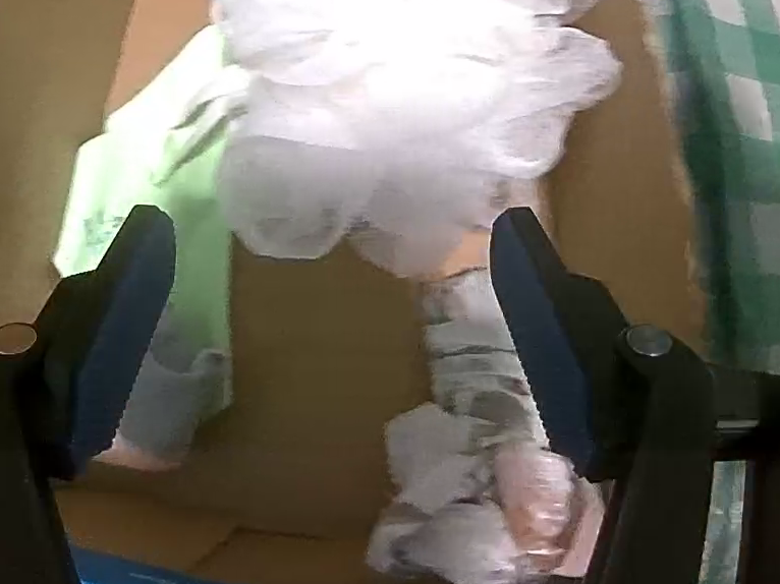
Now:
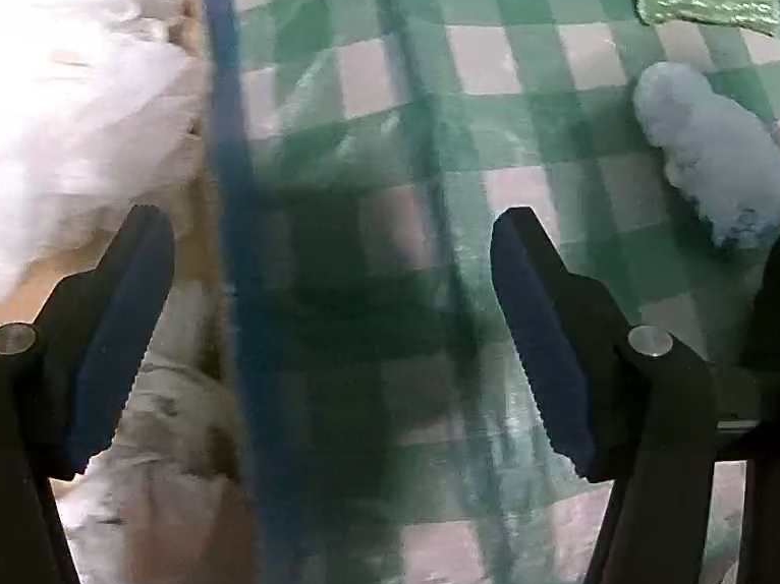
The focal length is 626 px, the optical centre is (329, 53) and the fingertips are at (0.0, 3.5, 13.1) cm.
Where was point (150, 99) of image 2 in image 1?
[580, 93]
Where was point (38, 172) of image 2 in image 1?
[465, 146]
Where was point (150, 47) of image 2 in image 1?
[580, 44]
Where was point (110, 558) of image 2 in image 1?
[482, 537]
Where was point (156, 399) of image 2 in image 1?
[503, 379]
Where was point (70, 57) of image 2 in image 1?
[508, 39]
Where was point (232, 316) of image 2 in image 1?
[702, 327]
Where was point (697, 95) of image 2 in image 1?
out of view
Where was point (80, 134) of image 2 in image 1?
[511, 116]
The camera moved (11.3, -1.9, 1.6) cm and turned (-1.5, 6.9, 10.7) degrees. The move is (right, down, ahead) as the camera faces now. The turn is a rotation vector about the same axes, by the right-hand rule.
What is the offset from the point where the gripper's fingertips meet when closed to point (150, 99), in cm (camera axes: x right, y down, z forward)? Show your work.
Match in image 1: (580, 93)
Lens distortion: small
Corrected for the turn = (580, 93) rotated by (1.5, -6.9, -10.7) degrees = (498, 37)
Disparity in x = 498 - 150 = 348 px
Pixels from centre = 498 - 329 = 169 px
Depth = (focal length · move right - pixels from centre · move ahead) / disparity = (626 · 11.3 - 169 · 1.6) / 348 = (7073.8 - 270.4) / 348 = 6803.4 / 348 = 19.6 cm
Right of the camera = (x - centre x) · depth / focal length = (150 - 329) · 19.6 / 626 = -5.6 cm
Down from the camera = (y - centre y) · depth / focal length = (99 - 53) · 19.6 / 626 = 1.4 cm
From the fingertips = (right, down, depth) - fingertips = (-5.6, 1.4, 19.6) - (0.0, 3.5, 13.1) = (-5.6, -2.1, 6.5) cm
Between the fingers? no
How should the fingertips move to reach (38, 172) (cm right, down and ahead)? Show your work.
Match in image 1: (465, 146)
Lens distortion: too large to triangulate
Depth ≈ 17.9 cm
Right of the camera ≈ -9.1 cm
Down from the camera ≈ 3.8 cm
From the fingertips = (right, down, depth) - fingertips = (-9.1, 3.8, 17.9) - (0.0, 3.5, 13.1) = (-9.1, 0.3, 4.8) cm
Between the fingers? no
